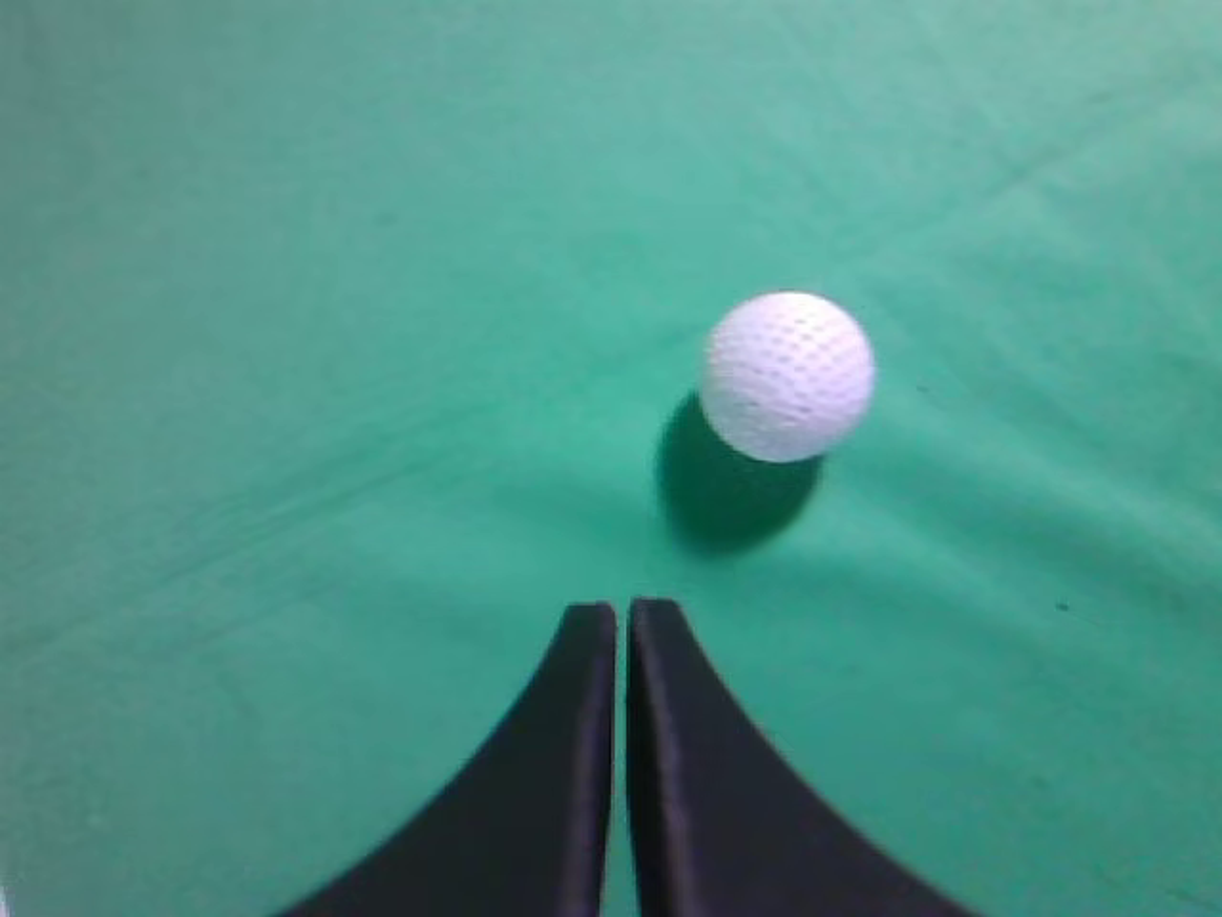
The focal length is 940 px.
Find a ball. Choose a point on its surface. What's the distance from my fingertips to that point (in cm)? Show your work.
Where the fingertips would meet: pixel (629, 673), depth ≈ 12.0 cm
Ball: pixel (787, 386), depth ≈ 20.2 cm
Forward = object depth - fingertip depth = 20.2 - 12.0 = 8.2 cm
Right of the fingertips ≈ 3.6 cm
Down from the fingertips ≈ -4.0 cm
Straight-line distance = √(forward² + right² + down²) = √(8.2² + 3.6² + (-4.0)²) = 9.8 cm
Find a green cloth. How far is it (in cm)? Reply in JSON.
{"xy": [367, 276], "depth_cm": 25.1}
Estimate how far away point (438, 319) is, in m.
0.25
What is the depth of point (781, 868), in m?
0.07
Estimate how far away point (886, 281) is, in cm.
25.0
